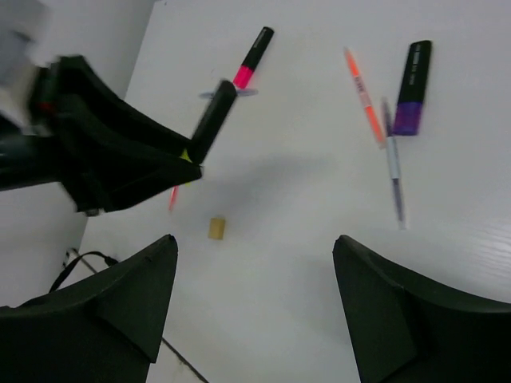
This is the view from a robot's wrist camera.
If the right side of the image is trimmed away right up to the gripper, is the purple-ended highlighter near (x=412, y=93) removed? -> yes
If both were the same real size, which would look bigger in the photo: the purple-ended highlighter near (x=412, y=93) or the pink highlighter near (x=256, y=52)? -> the purple-ended highlighter
Would a gripper entering from the right border of the photo reach the purple-ended highlighter near (x=412, y=93) sooner than one entering from the left border? -> yes
Assuming identical actual sizes, which would cover fewer pixels: the pink highlighter near (x=256, y=52) or the purple-ended highlighter near (x=412, y=93)? -> the pink highlighter
